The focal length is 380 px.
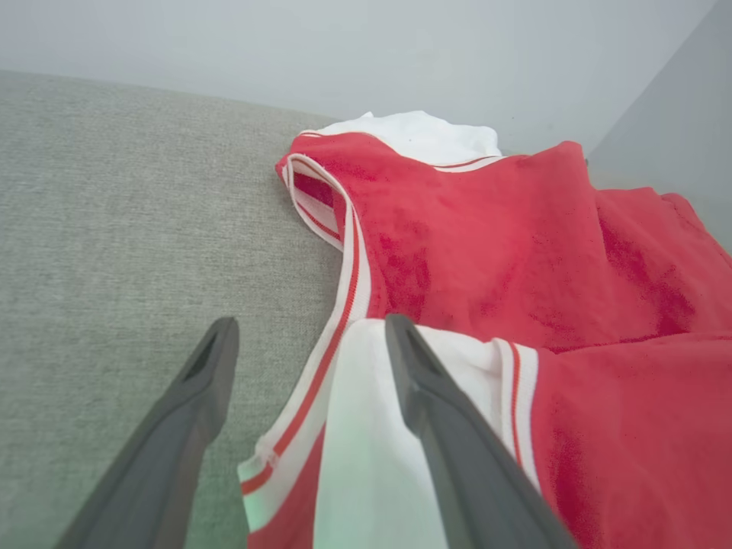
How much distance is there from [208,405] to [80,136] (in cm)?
20.5

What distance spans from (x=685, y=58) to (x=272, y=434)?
750 mm

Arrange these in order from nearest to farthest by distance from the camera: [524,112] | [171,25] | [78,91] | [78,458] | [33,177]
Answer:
[78,458]
[33,177]
[78,91]
[171,25]
[524,112]

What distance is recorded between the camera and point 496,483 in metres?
0.06

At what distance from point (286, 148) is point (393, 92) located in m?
0.31

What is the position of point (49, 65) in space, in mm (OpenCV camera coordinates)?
(-359, -239, 363)

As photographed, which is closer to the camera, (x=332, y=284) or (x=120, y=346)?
(x=120, y=346)

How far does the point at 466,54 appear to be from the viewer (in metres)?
0.47

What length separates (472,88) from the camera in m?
0.50

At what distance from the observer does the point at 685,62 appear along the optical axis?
1.843ft

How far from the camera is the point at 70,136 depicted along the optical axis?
18.7 cm

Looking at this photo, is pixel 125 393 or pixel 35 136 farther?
pixel 35 136

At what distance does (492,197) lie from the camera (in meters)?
0.23

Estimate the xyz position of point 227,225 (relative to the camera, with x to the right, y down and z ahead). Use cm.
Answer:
(-6.7, -2.4, 17.4)

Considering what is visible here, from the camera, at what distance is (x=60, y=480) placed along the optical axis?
3.79 inches

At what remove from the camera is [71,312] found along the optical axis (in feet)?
0.41

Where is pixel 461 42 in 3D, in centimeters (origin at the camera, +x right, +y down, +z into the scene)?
(11.5, -28.2, 45.4)

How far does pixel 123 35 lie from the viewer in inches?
14.28

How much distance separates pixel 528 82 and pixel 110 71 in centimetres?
53.0

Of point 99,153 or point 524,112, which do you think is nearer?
point 99,153

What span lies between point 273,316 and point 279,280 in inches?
0.75

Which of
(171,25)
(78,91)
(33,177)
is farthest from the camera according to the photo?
(171,25)

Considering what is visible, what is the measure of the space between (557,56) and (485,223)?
0.42 meters
